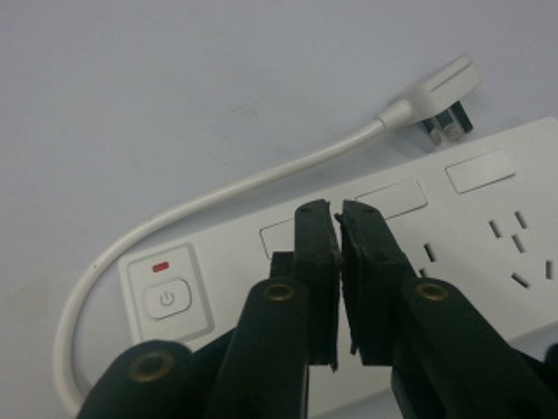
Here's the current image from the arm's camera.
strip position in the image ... column 544, row 236
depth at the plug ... 169 mm
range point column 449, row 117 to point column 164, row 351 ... 170 mm
